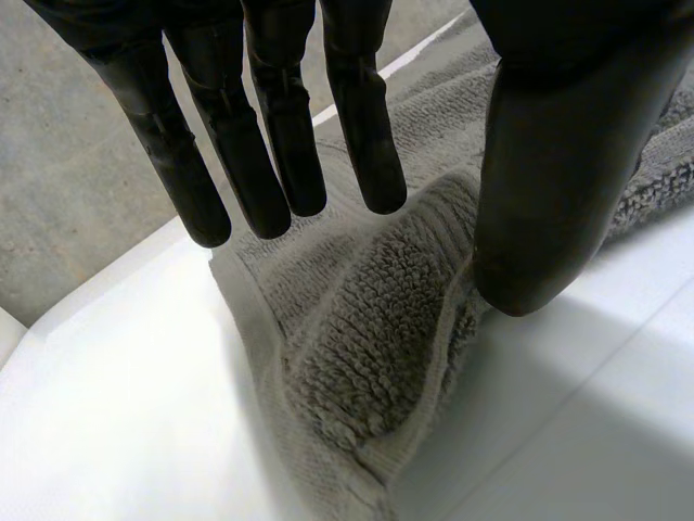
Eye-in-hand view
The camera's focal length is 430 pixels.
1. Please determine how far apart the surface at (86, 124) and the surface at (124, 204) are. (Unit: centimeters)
The distance is about 10.0 cm.
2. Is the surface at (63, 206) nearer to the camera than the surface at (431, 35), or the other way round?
Looks like the surface at (63, 206).
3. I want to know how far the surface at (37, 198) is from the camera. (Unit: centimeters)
The depth is 49.3 cm.
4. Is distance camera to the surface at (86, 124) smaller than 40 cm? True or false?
false
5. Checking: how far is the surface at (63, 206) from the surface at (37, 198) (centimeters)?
2.7 cm or so.
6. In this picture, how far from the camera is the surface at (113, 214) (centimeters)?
About 53.0 cm from the camera.
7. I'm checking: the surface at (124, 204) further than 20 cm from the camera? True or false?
true
